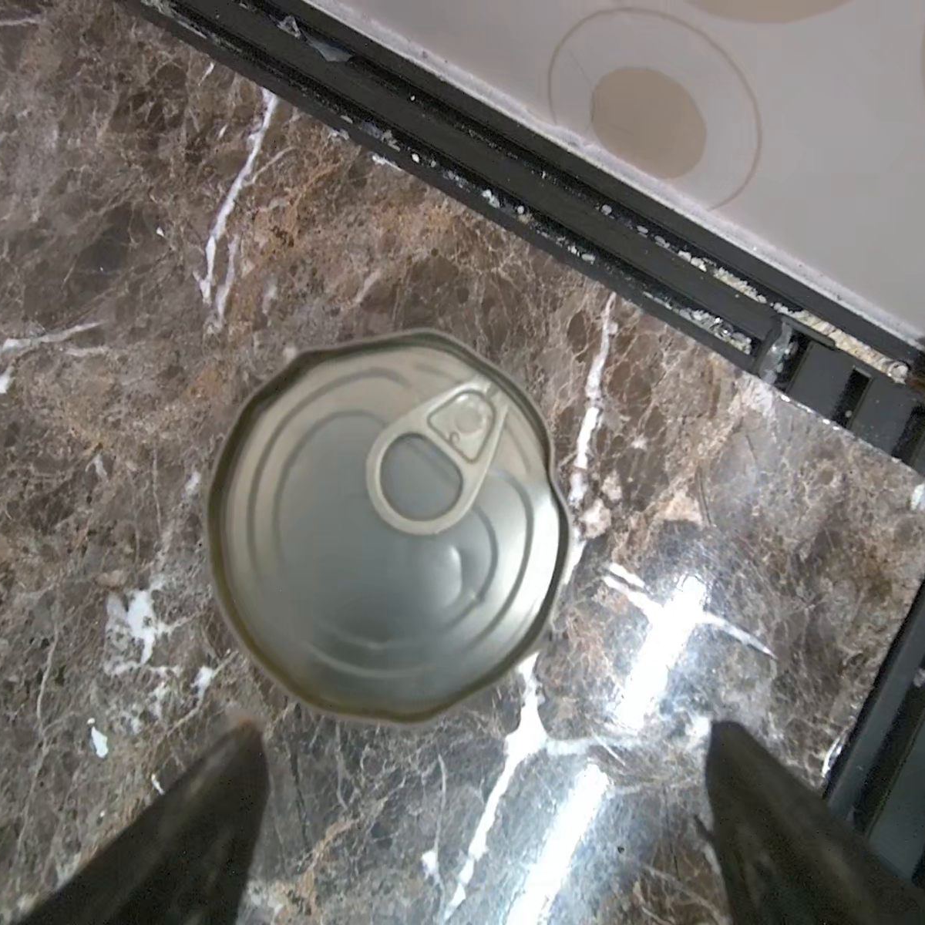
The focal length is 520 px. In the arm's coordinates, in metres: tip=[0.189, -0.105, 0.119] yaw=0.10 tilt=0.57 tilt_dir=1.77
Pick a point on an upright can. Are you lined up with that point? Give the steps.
Upright can: at (386, 529)
Going straight down, the gripper lands at: (498, 621)
Gap right in the picture ≈ -0.018 m
Gap up in the picture ≈ 0.037 m
Picture right, in the arm's axes = (cos(yaw), sin(yaw)) = (cos(0.10), sin(0.10)) = (0.995, 0.100)
Picture up, in the arm's axes = (-sin(yaw), cos(yaw)) = (-0.100, 0.995)
Move = gap right · picture right + gap up · picture up = -0.018 · (0.995, 0.100) + 0.037 · (-0.100, 0.995) = (-0.022, 0.035) m
Target = tip + move = (0.189, -0.105) + (-0.022, 0.035) = (0.167, -0.070) m
Distance to move = √((-0.022)² + 0.035²) = 0.041 m
Lined up (within 0.02 m)? 0.041 ≥ 0.02, so no
